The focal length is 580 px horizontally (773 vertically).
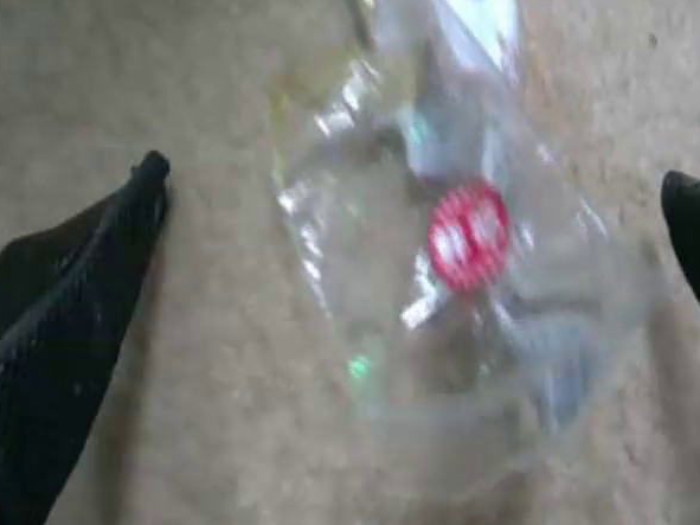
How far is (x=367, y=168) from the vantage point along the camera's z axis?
0.435 feet

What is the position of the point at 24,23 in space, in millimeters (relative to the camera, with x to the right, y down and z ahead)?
(-82, -45, 144)

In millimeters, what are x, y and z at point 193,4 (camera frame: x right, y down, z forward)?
(-40, -50, 147)

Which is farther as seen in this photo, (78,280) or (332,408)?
(332,408)

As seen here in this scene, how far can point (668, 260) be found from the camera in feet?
0.437

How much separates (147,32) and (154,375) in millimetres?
65

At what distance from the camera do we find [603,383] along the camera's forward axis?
128mm

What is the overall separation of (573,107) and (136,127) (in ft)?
0.353

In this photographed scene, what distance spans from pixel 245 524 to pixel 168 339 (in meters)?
0.034

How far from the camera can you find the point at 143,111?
140mm

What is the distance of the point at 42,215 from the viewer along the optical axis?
5.24 inches

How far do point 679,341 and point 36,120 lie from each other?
0.156 m

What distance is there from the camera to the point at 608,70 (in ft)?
0.474

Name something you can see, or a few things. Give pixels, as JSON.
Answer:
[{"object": "wrapper", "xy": [449, 222]}]

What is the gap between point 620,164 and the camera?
0.138 m

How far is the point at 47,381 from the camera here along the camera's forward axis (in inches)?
3.44

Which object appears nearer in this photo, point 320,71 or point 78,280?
point 78,280

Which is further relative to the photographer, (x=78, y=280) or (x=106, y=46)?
(x=106, y=46)
